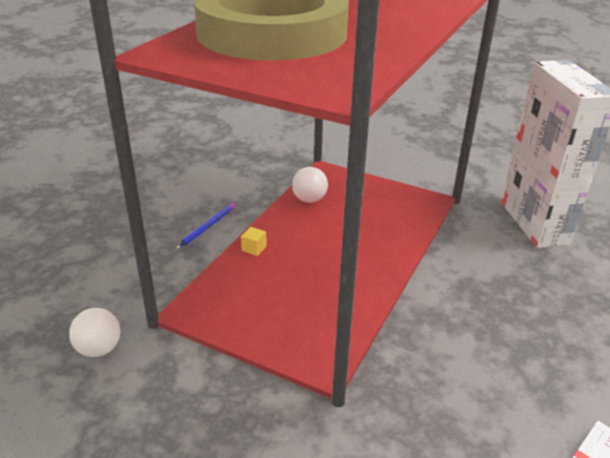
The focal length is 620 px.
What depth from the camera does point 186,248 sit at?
0.637 meters

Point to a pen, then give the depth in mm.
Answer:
(207,224), 662 mm

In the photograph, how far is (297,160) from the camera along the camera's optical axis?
0.791 meters

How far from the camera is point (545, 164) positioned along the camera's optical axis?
2.025 ft

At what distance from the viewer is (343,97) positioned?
36.4 centimetres

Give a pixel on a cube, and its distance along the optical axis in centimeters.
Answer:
(254, 240), 61.1 centimeters

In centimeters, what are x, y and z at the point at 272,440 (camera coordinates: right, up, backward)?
(-2.4, -15.5, -45.2)

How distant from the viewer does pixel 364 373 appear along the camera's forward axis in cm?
50.6

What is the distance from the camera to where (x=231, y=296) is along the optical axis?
1.870 feet

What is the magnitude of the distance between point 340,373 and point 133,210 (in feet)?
0.650

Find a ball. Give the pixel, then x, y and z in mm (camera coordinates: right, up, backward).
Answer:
[94,332], at (-167, -82, -492)

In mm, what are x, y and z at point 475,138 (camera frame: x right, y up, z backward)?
(234, 124, -850)

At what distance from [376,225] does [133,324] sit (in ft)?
0.894

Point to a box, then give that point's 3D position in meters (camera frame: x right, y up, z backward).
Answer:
(557, 151), at (0.243, 0.075, -0.595)

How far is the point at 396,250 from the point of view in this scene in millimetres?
631

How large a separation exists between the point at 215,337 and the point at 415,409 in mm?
175

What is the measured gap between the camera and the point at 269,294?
57.3 centimetres

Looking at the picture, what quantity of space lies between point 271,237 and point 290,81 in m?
0.283
